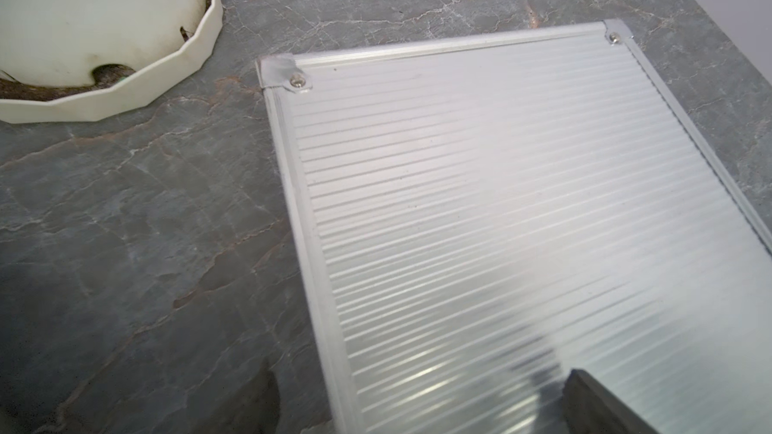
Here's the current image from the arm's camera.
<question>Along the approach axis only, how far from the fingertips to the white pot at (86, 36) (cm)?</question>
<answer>Something like 10.7 cm.</answer>
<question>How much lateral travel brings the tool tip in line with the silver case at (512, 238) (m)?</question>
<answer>Looks like 0.037 m right.</answer>
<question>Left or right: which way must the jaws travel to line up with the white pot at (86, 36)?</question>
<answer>It's left for the white pot at (86, 36).</answer>
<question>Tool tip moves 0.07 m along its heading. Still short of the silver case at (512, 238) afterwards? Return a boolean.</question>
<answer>false</answer>
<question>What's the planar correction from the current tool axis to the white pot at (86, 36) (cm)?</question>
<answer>Go 16.3 cm left and 10.1 cm up.</answer>
